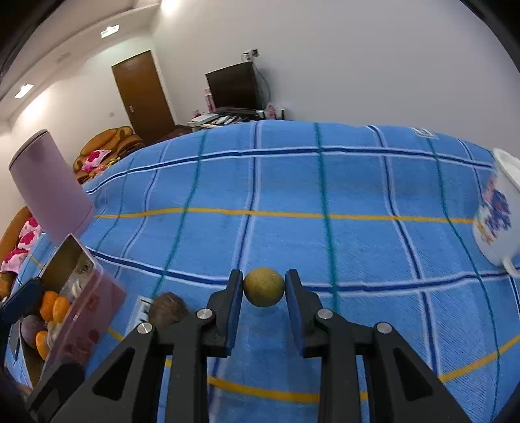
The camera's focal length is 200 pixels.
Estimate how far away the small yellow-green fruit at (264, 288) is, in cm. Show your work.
Actual span ~ 2.4 cm
Edges: (264, 267), (264, 307)
Span in pixels = 307 - 267 = 40 px
Depth = focal length * actual span / span in pixels = 200 * 2.4 / 40 = 12.0 cm
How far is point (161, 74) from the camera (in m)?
2.75
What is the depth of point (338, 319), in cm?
7.3
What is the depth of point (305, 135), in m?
0.22
